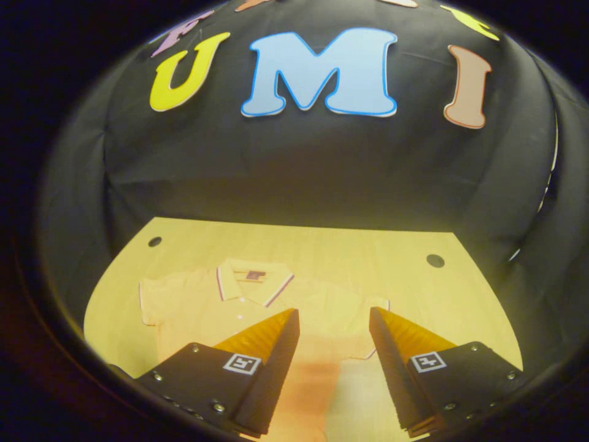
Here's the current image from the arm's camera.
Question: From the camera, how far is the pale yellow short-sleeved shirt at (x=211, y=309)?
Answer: Around 336 mm

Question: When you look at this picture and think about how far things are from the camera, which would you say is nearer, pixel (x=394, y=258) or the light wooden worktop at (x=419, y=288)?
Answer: The light wooden worktop at (x=419, y=288)

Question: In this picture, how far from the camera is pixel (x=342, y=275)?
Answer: Around 417 mm

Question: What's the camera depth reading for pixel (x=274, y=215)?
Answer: Around 606 mm

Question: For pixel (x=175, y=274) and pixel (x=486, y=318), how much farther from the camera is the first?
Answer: Around 203 mm

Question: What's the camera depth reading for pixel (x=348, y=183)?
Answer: Around 500 mm

